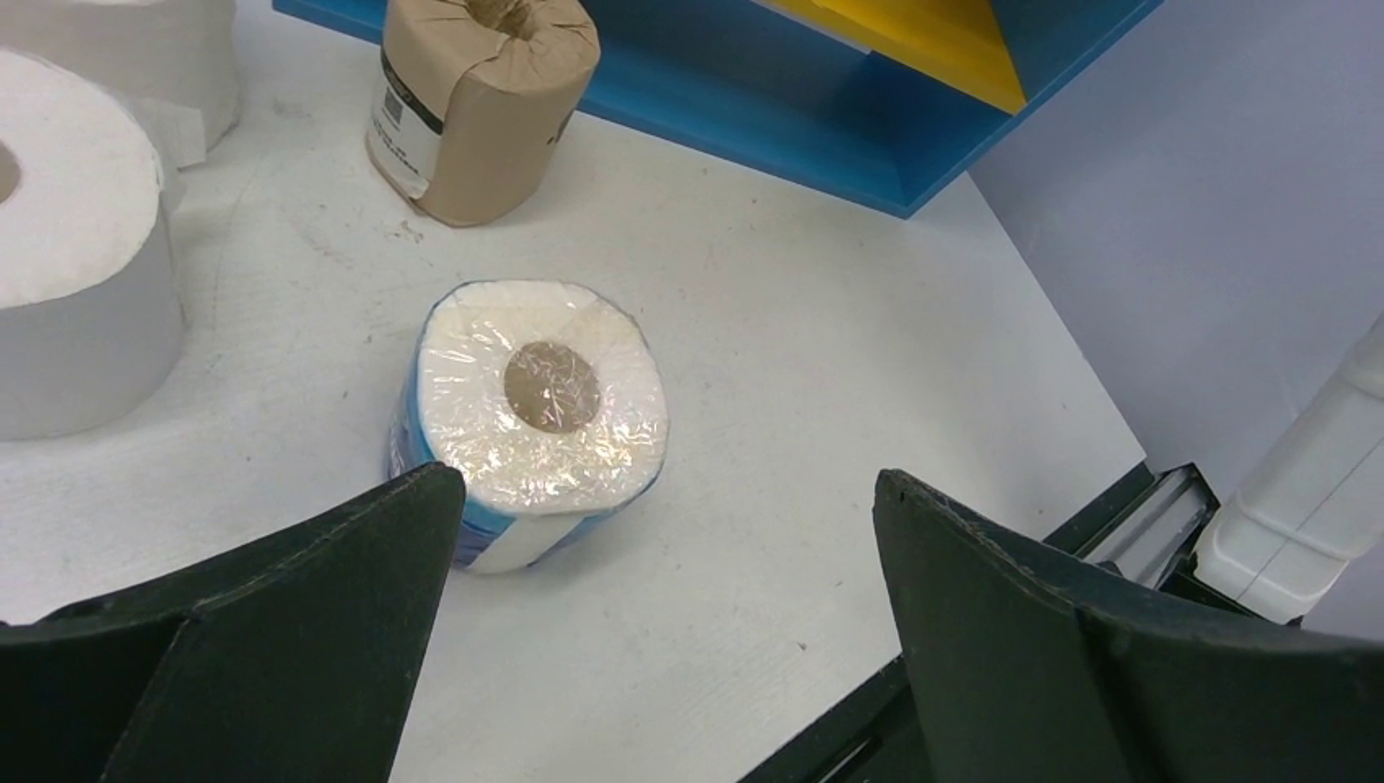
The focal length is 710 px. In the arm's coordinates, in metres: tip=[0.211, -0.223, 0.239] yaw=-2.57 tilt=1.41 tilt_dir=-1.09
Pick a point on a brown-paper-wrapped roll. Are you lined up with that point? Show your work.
Brown-paper-wrapped roll: at (487, 61)
Where the gripper would land if lowered vertically: (443, 645)
Error right in the image ~ -0.046 m, after correcting for the viewing angle (in raw pixels, the point is right of the landing spot)
Error up in the image ~ 0.246 m
Image right, in the arm's axes = (cos(yaw), sin(yaw)) = (cos(-2.57), sin(-2.57)) = (-0.841, -0.541)
Image up, in the arm's axes = (-sin(yaw), cos(yaw)) = (0.541, -0.841)
Move = error right * image right + error up * image up = -0.046 * (-0.841, -0.541) + 0.246 * (0.541, -0.841) = (0.172, -0.182) m
Goal = tip + move = (0.211, -0.223) + (0.172, -0.182) = (0.383, -0.405) m
Length of the move = sqrt(0.172**2 + (-0.182)**2) = 0.250 m
Lined up (within 0.02 m)? 0.250 >= 0.02, so no
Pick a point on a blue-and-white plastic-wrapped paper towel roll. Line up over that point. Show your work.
Blue-and-white plastic-wrapped paper towel roll: at (531, 403)
Where the gripper would land if lowered vertically: (443, 645)
Error right in the image ~ -0.001 m
Error up in the image ~ 0.073 m
Image right, in the arm's axes = (cos(yaw), sin(yaw)) = (cos(-2.57), sin(-2.57)) = (-0.841, -0.541)
Image up, in the arm's axes = (-sin(yaw), cos(yaw)) = (0.541, -0.841)
Move = error right * image right + error up * image up = -0.001 * (-0.841, -0.541) + 0.073 * (0.541, -0.841) = (0.040, -0.061) m
Goal = tip + move = (0.211, -0.223) + (0.040, -0.061) = (0.251, -0.284) m
Length of the move = sqrt(0.040**2 + (-0.061)**2) = 0.073 m
Lined up to begin with (within 0.02 m)? 0.073 >= 0.02, so no
